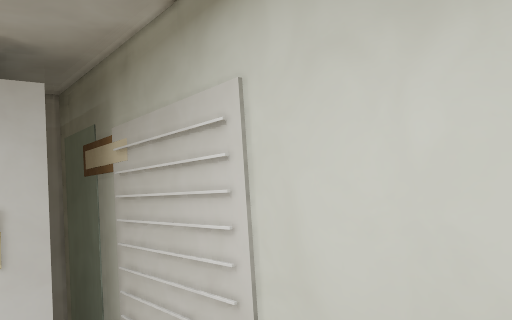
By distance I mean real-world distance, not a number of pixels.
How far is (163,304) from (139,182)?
0.65 meters

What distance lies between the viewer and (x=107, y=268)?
263.7cm

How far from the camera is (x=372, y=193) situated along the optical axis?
3.553ft

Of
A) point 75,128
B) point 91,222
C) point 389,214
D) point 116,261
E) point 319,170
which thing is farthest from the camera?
point 75,128

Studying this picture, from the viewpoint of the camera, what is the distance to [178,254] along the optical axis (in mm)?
1815

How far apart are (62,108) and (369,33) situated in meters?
3.04

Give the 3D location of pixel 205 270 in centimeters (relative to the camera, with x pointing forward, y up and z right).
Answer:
(168.9, -46.6, -21.3)

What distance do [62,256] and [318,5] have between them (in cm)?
311.9

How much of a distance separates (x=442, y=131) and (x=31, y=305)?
7.031 feet

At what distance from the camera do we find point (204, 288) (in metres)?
1.70

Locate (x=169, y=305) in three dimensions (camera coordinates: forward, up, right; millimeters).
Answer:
(1940, -704, -419)

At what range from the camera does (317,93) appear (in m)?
1.23

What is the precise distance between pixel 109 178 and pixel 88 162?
1.182 ft

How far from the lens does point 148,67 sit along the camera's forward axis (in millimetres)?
2125

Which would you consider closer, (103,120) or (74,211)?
(103,120)

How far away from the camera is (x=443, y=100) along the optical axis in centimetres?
93.3

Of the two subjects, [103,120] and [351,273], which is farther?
[103,120]

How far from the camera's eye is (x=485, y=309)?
870mm

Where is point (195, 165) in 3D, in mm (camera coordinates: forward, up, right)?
(1739, -24, -262)

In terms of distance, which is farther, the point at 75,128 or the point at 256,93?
the point at 75,128

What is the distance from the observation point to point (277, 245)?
1375 mm

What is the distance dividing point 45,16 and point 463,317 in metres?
2.12

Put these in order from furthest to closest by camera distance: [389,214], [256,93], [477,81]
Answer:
[256,93]
[389,214]
[477,81]
